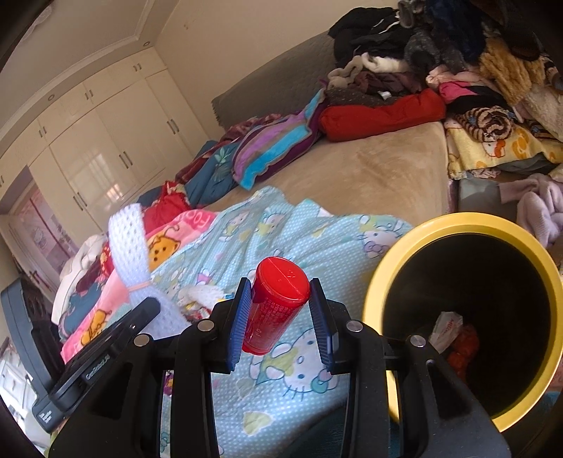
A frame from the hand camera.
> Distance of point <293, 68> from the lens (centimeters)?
126.3 cm.
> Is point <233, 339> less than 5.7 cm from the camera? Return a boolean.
False
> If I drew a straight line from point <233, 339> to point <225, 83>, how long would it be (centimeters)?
260.8 cm.
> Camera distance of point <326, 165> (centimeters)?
65.5 cm.
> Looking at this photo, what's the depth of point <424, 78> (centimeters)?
50.6 cm.
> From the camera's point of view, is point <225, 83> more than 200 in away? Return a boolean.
False
